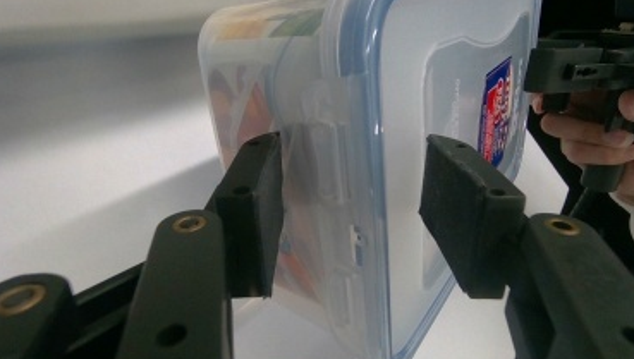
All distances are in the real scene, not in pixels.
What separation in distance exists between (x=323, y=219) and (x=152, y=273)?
55 mm

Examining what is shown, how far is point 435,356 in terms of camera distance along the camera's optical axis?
0.232 m

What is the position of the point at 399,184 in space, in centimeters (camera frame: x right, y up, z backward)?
(2.4, -0.1, -10.7)

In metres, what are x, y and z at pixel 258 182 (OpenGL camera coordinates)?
(-0.013, -0.001, -0.083)

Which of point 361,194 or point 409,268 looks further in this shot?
point 409,268

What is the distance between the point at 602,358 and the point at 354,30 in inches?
2.95

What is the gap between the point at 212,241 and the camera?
6.9 cm

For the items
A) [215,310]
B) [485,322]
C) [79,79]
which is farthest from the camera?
[485,322]

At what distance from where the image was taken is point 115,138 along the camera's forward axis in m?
0.170

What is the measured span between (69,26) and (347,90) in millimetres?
155

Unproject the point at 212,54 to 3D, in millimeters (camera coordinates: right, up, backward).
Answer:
(-37, 45, -133)

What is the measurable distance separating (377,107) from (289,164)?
33 millimetres

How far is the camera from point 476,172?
85mm

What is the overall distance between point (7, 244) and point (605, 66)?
0.931ft

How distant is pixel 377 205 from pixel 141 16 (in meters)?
0.175

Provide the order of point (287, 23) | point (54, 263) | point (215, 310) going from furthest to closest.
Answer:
point (54, 263) → point (287, 23) → point (215, 310)

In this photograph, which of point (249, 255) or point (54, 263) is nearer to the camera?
point (249, 255)

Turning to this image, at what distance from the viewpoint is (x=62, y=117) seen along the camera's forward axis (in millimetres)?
160

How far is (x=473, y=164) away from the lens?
0.293ft

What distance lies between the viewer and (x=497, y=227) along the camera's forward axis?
7.7 centimetres

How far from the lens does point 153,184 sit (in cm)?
17.1

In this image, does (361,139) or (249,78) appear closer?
(361,139)

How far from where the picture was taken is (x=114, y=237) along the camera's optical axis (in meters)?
0.152
